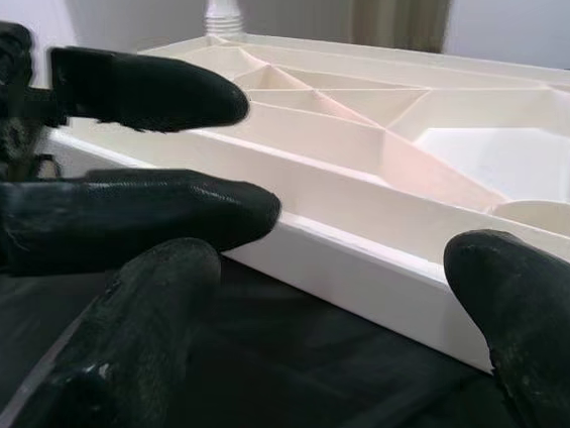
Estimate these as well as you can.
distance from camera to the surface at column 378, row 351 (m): 0.157
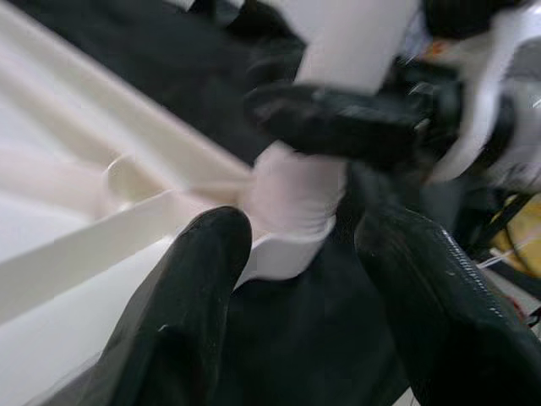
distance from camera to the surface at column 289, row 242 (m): 0.203
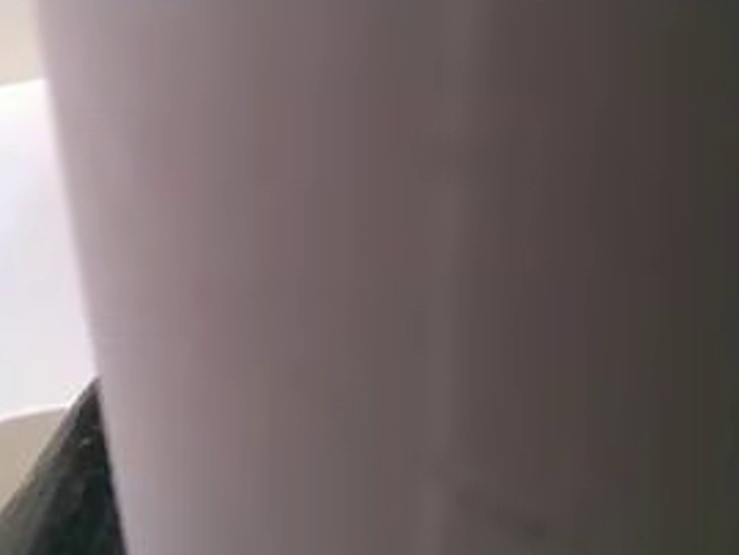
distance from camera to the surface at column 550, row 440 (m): 0.048
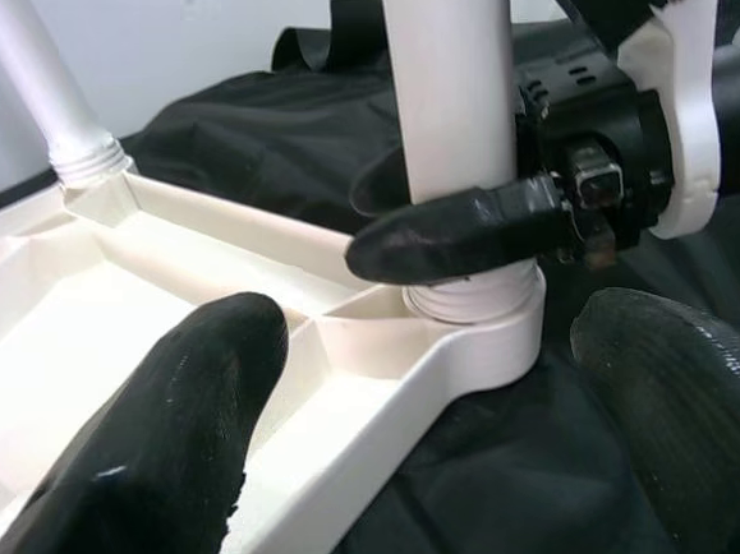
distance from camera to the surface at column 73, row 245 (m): 0.334
